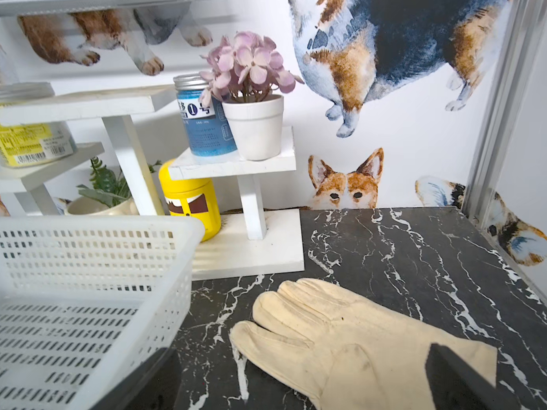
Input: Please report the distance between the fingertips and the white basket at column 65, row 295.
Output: 16.6 inches
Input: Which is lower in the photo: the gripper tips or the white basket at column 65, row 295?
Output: the gripper tips
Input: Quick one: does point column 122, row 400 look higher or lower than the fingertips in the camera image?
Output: lower
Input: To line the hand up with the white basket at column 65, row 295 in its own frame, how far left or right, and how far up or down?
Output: left by 12.8 inches / down by 6.7 inches
